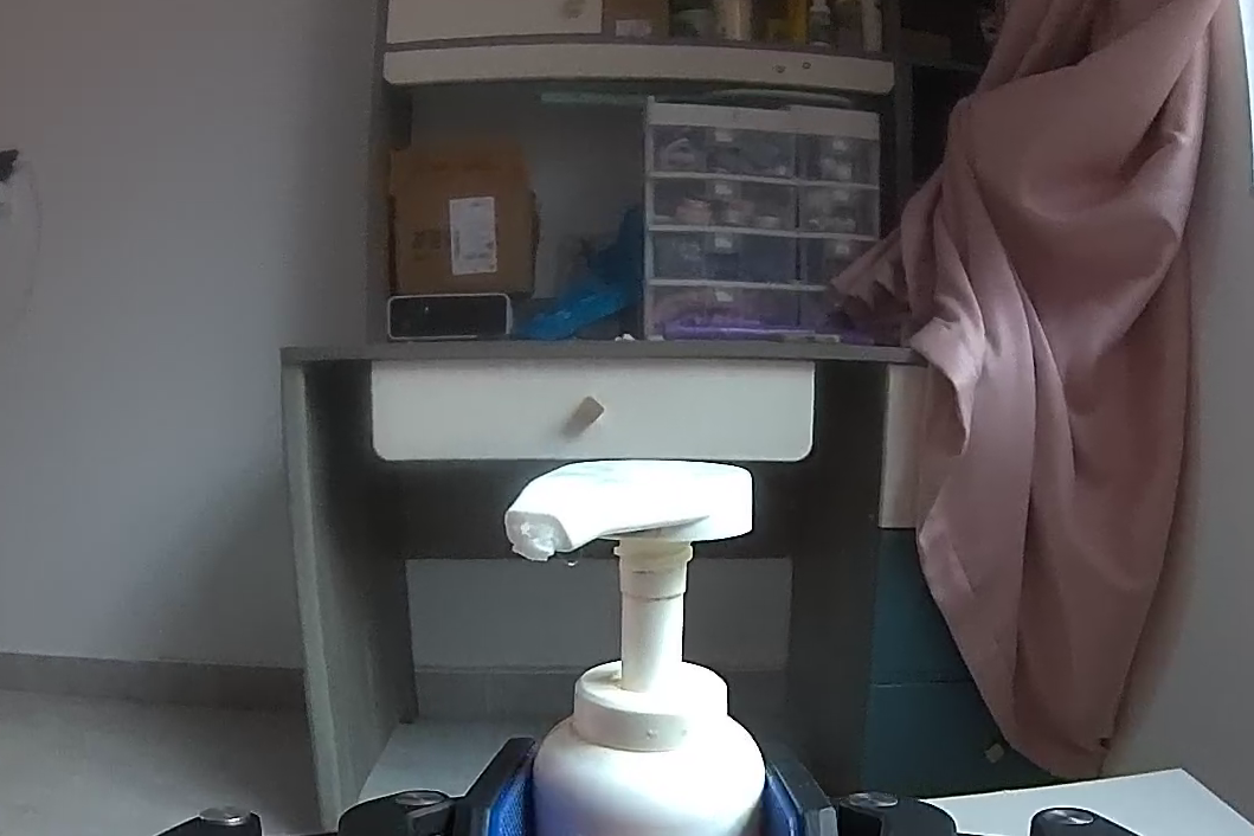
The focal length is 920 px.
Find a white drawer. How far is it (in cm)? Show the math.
Pixel: (725, 409)
Opposite edges: (372, 409), (812, 411)
Apparent span = √((812 − 372)² + (411 − 409)²) = 440 px
True span ≈ 55.3 cm
Distance = focal length × true span ÷ apparent span = 920 × 55.3 ÷ 440 = 115.6 cm
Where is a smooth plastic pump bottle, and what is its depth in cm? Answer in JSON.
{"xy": [645, 789], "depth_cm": 11.2}
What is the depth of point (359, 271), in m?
1.528
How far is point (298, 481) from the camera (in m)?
1.130
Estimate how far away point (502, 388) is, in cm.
111.1
